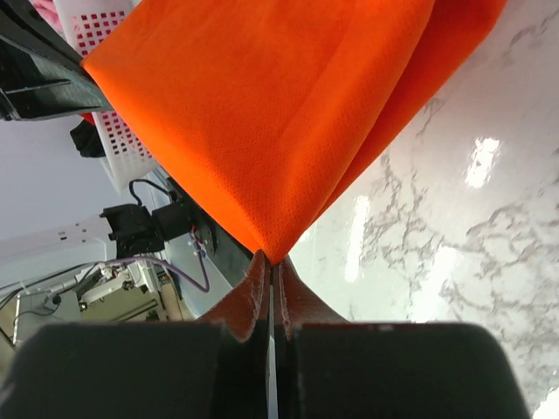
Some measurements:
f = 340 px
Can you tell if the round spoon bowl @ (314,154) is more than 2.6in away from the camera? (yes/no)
This photo doesn't show any round spoon bowl.

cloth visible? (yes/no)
Yes.

